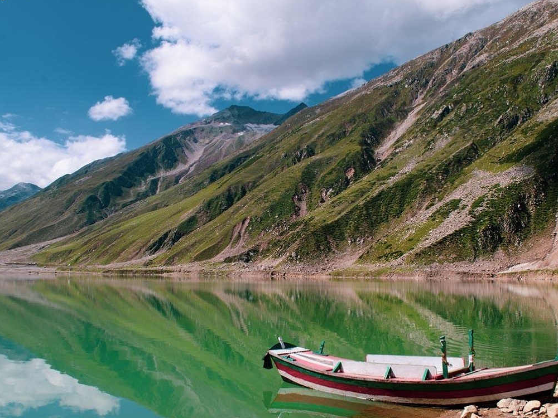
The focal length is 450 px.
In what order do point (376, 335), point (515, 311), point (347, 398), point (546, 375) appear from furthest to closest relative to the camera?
point (515, 311) → point (376, 335) → point (347, 398) → point (546, 375)

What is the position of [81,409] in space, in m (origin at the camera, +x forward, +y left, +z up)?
(29.08, 12.64, -12.90)

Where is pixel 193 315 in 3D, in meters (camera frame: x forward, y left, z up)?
(72.72, 13.73, -17.23)

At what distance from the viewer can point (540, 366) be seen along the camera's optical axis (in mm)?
22764

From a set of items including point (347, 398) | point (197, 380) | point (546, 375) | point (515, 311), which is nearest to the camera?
point (546, 375)

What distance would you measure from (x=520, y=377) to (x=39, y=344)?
5056 centimetres

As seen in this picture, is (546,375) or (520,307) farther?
(520,307)

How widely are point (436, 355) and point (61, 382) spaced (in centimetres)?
3026

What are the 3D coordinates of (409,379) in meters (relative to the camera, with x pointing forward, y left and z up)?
(25.47, -7.48, -9.78)

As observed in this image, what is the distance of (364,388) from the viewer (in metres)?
27.0

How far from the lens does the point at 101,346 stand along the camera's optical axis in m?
49.7

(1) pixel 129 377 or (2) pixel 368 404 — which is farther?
(1) pixel 129 377

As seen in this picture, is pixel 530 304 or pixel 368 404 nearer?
pixel 368 404

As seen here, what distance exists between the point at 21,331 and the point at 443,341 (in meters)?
57.9

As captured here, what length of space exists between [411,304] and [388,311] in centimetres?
898

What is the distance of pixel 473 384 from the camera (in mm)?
24173

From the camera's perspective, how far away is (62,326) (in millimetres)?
65554

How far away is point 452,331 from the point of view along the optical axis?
47.8 m

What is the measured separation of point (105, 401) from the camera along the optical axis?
30527mm

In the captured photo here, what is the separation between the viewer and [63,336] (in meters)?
57.0

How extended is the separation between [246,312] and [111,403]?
43797 mm

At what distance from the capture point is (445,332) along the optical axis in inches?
1867

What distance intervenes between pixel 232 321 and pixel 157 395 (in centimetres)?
3334
